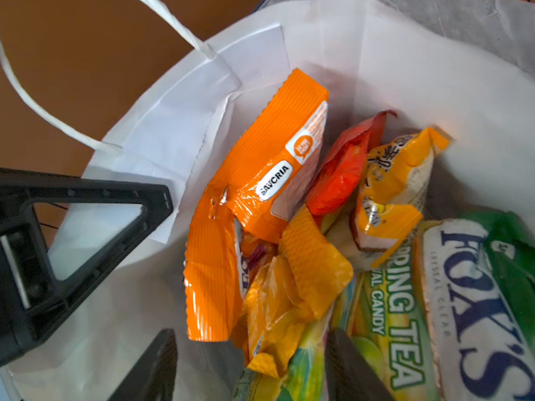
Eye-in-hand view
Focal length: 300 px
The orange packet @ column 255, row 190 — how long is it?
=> approximately 12 cm
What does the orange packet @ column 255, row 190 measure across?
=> approximately 5 cm
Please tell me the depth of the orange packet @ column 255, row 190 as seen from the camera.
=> approximately 15 cm
